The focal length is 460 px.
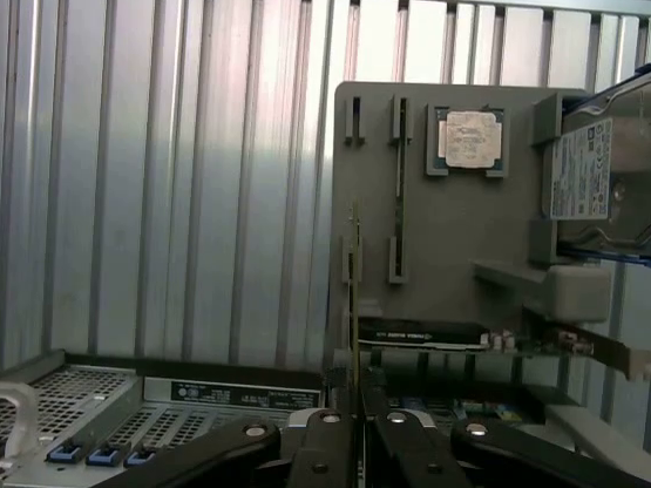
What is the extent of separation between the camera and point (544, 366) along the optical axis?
0.387 metres

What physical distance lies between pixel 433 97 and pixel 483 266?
140 millimetres

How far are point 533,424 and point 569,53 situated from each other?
29.6 centimetres

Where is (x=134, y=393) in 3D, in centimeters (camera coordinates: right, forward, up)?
(-14.6, 35.5, -11.5)

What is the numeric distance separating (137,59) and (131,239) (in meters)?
0.150

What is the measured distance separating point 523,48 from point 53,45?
1.278 feet

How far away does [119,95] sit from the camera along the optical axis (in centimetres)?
38.2

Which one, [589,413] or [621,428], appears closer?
[589,413]

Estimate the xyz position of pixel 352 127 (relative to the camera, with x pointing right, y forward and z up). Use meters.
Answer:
(0.021, 0.356, 0.090)

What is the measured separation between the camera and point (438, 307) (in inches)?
14.67

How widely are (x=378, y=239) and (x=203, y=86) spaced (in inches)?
7.54

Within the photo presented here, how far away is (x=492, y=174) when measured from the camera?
1.180ft

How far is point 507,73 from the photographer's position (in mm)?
375

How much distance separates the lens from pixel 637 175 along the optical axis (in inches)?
9.82

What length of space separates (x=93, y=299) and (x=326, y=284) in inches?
7.69

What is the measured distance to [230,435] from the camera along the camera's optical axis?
97 millimetres

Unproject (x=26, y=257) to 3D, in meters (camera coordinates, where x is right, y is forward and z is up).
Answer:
(-0.250, 0.386, -0.011)

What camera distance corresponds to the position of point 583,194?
0.303 meters

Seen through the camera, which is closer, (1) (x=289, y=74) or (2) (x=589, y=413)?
(2) (x=589, y=413)

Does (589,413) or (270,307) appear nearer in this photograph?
(589,413)

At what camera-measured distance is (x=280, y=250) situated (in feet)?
1.258
